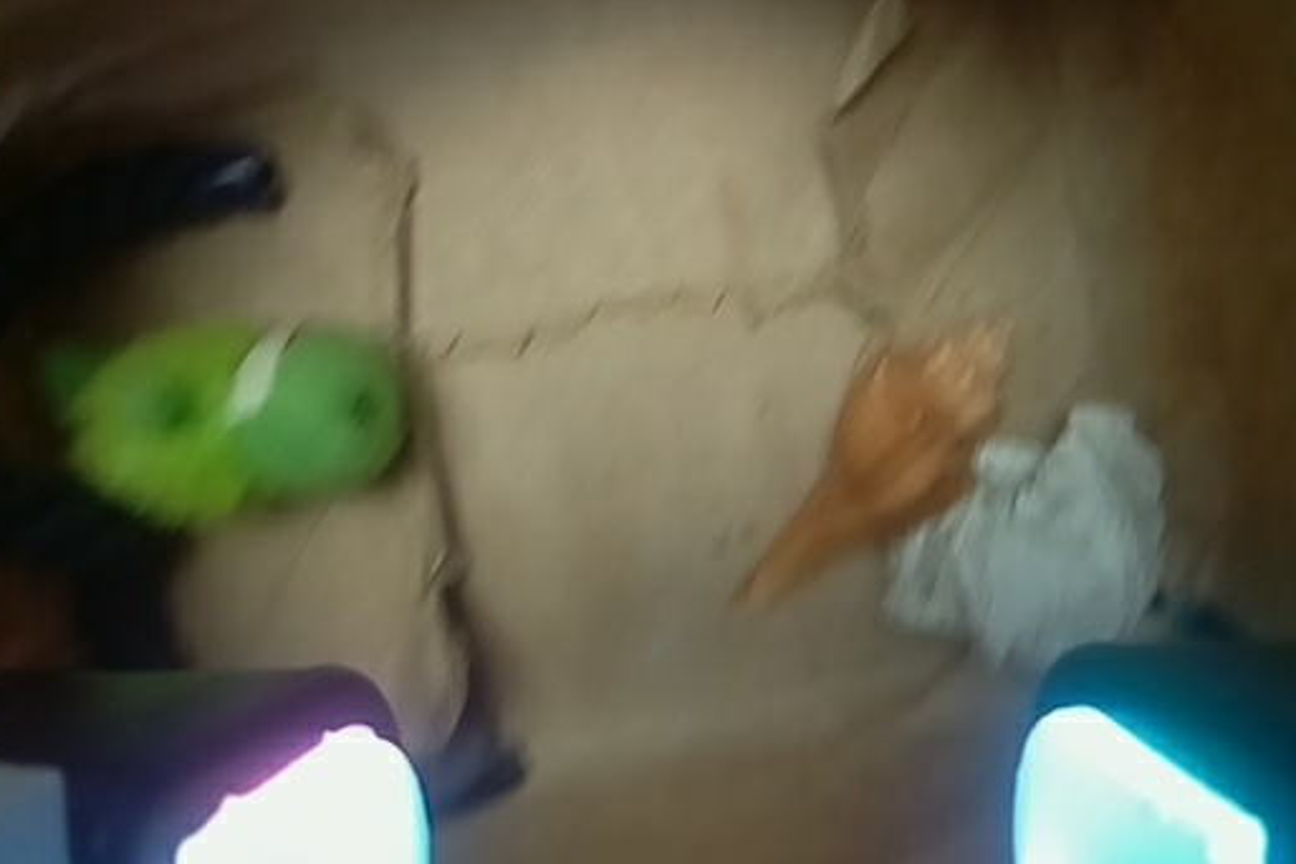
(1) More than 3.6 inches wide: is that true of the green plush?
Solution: no
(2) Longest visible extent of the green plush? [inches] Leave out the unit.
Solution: 2.6
